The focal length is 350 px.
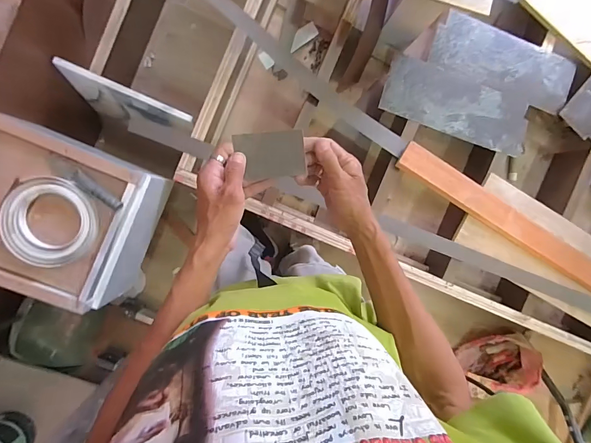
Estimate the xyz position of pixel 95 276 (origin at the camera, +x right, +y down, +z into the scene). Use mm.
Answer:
(-461, 127, 839)

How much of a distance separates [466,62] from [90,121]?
1.268m

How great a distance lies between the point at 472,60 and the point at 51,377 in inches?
84.03

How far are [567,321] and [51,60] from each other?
1.828 metres

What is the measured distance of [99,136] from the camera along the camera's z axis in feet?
4.366

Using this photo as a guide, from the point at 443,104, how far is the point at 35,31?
3.525ft

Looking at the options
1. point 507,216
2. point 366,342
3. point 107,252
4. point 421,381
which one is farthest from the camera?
point 507,216

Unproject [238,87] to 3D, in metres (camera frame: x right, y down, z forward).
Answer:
(-0.167, -0.403, 1.050)

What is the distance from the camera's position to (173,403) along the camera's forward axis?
0.253 meters

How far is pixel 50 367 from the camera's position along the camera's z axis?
142.4cm

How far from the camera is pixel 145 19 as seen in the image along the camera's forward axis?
1.221m

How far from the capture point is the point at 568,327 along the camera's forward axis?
46.92 inches

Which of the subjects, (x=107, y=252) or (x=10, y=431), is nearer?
(x=107, y=252)

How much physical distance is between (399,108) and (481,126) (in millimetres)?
260

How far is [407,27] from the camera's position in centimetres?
98.7

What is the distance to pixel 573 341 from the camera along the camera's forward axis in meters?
1.076

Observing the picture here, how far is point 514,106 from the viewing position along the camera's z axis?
99.4 cm

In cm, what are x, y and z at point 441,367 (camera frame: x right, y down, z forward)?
(17.6, 17.6, 40.5)

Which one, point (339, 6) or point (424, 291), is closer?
point (339, 6)

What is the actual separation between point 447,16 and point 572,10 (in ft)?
2.185

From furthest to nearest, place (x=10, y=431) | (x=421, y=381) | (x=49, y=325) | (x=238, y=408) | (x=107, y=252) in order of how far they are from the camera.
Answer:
1. (x=49, y=325)
2. (x=10, y=431)
3. (x=107, y=252)
4. (x=421, y=381)
5. (x=238, y=408)

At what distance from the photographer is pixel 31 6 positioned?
0.847m

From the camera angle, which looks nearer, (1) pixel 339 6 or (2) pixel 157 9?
(1) pixel 339 6
